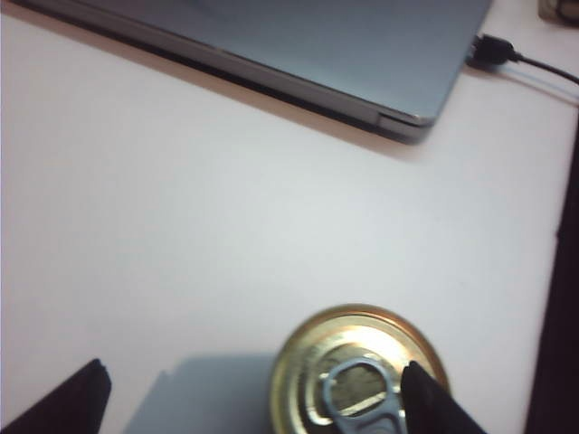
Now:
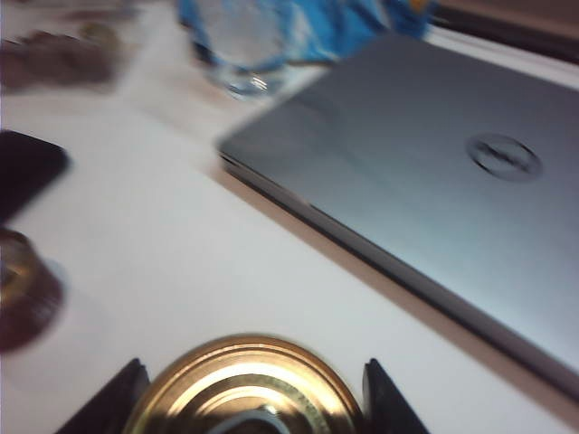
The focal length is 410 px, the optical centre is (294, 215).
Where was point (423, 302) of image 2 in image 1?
[183, 67]
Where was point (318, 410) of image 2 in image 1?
moved
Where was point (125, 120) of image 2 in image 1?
out of view
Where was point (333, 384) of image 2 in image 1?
moved
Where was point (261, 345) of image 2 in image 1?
moved
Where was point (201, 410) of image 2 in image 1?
moved
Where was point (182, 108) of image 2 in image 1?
out of view
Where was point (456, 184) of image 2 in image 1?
out of view
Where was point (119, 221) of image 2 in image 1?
out of view
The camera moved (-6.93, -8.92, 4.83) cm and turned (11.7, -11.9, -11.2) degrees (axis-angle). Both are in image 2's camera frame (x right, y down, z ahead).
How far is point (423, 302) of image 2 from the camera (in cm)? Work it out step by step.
In image 1: (183, 67)
Lens distortion: small
Without the rotation = (183, 67) rotated by (-11.7, 11.9, 11.2) degrees = (294, 150)
Disparity in y = 150 - 302 = -152 px
Pixels from centre = 150 - 215 = -65 px
Depth = (focal length * move down - pixels from centre * move ahead) / disparity = (410 * (-8.92) - (-65) * 4.83) / (-152) = (-3657.2 - (-313.95)) / (-152) = -3343.25 / (-152) = 22.0 cm
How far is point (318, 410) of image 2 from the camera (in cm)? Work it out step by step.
In image 1: it moved, so can't triangulate
Estimated depth ≈ 9.1 cm
